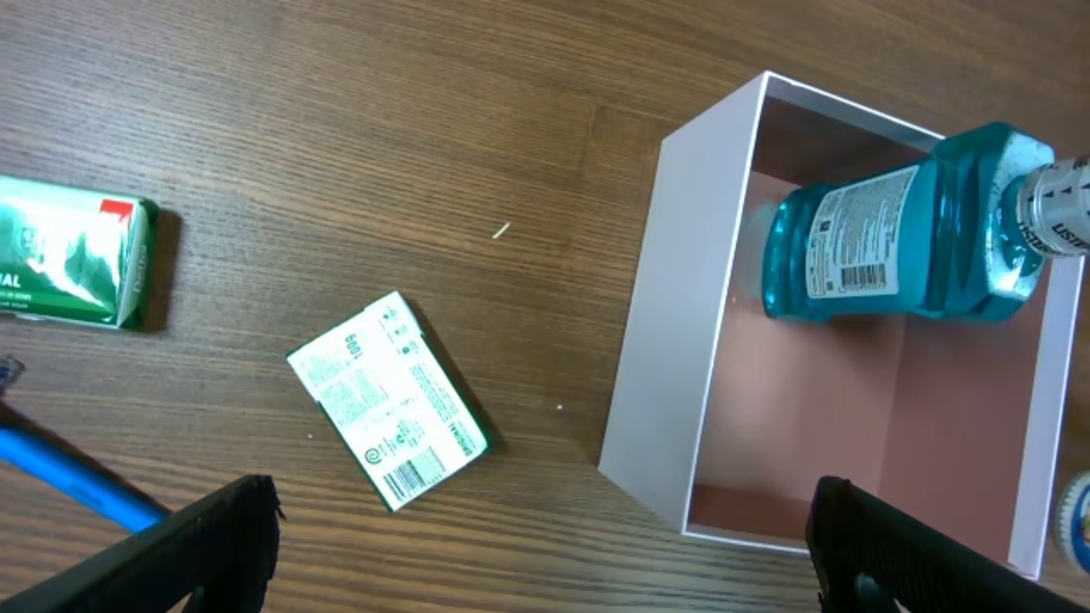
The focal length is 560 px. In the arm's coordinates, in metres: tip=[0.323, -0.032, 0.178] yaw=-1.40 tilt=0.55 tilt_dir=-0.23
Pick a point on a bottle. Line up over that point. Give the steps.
Bottle: at (925, 239)
Spot straight below the gripper: (458, 394)
Gap right in the image: about 0.179 m
Gap up in the image: about 0.070 m
Image right, in the arm's axes = (cos(yaw), sin(yaw)) = (cos(-1.40), sin(-1.40)) = (0.170, -0.985)
Image up, in the arm's axes = (-sin(yaw), cos(yaw)) = (0.985, 0.170)
Move = gap right * image right + gap up * image up = 0.179 * (0.170, -0.985) + 0.070 * (0.985, 0.170) = (0.099, -0.164) m
Goal = tip + move = (0.323, -0.032) + (0.099, -0.164) = (0.422, -0.196) m
Length of the move = sqrt(0.099^2 + (-0.164)^2) = 0.192 m
Lined up before the move (within 0.02 m)? 0.192 >= 0.02, so no
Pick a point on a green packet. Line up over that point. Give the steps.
Green packet: at (77, 232)
Spot straight below the gripper: (458, 394)
Gap right in the image: about -0.155 m
Gap up in the image: about 0.066 m
Image right, in the arm's axes = (cos(yaw), sin(yaw)) = (cos(-1.40), sin(-1.40)) = (0.170, -0.985)
Image up, in the arm's axes = (-sin(yaw), cos(yaw)) = (0.985, 0.170)
Move = gap right * image right + gap up * image up = -0.155 * (0.170, -0.985) + 0.066 * (0.985, 0.170) = (0.039, 0.164) m
Goal = tip + move = (0.323, -0.032) + (0.039, 0.164) = (0.362, 0.132) m
Length of the move = sqrt(0.039^2 + 0.164^2) = 0.169 m
Lined up before the move (within 0.02 m)? 0.169 >= 0.02, so no
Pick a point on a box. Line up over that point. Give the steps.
Box: at (906, 406)
Spot straight below the gripper: (458, 394)
Gap right in the image: about 0.276 m
Gap up in the image: about -0.013 m
Image right, in the arm's axes = (cos(yaw), sin(yaw)) = (cos(-1.40), sin(-1.40)) = (0.170, -0.985)
Image up, in the arm's axes = (-sin(yaw), cos(yaw)) = (0.985, 0.170)
Move = gap right * image right + gap up * image up = 0.276 * (0.170, -0.985) + (-0.013) * (0.985, 0.170) = (0.034, -0.274) m
Goal = tip + move = (0.323, -0.032) + (0.034, -0.274) = (0.357, -0.306) m
Length of the move = sqrt(0.034^2 + (-0.274)^2) = 0.276 m
Lined up before the move (within 0.02 m)? 0.276 >= 0.02, so no
